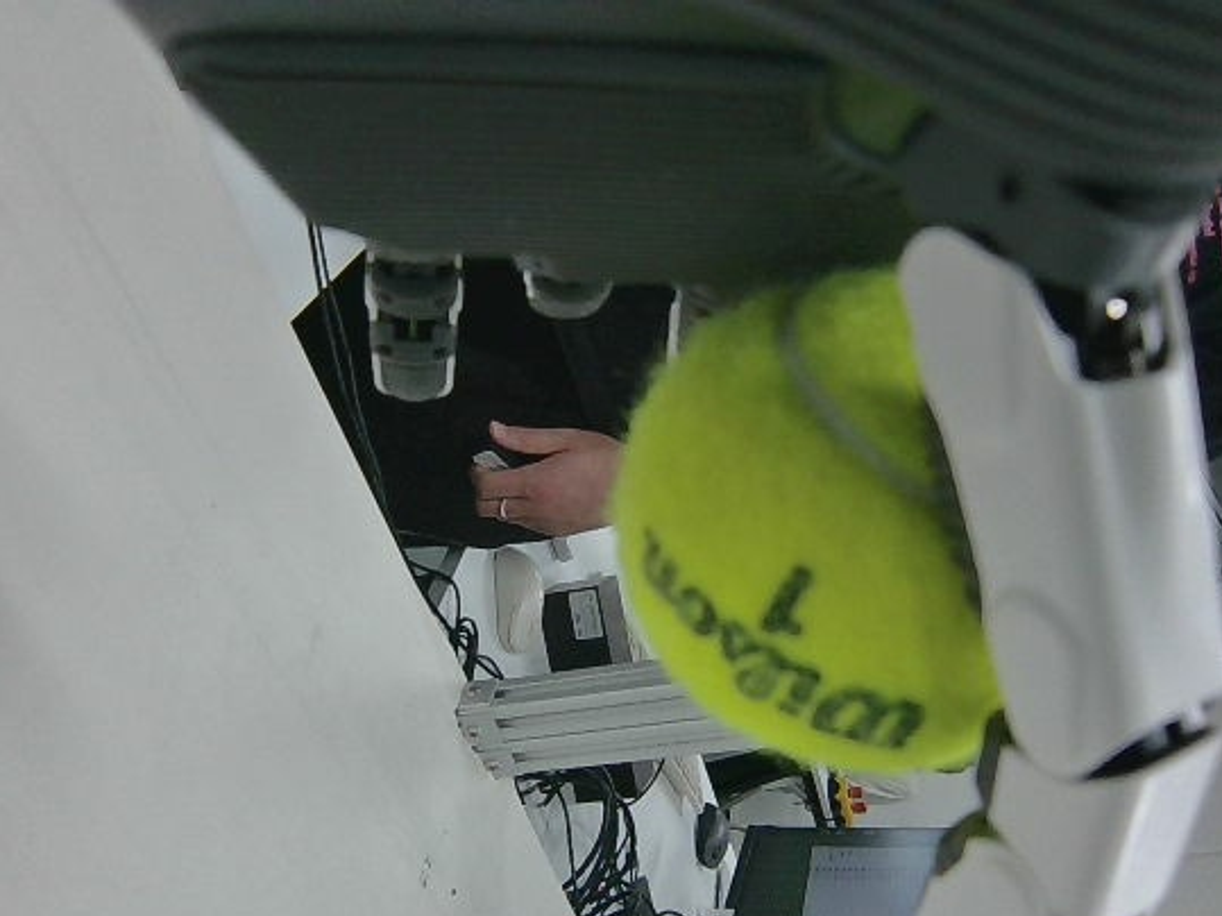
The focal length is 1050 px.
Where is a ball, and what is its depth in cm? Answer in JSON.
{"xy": [803, 533], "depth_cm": 10.6}
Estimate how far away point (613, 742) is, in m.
0.69
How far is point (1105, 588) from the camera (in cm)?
8.1
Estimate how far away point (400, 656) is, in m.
0.65
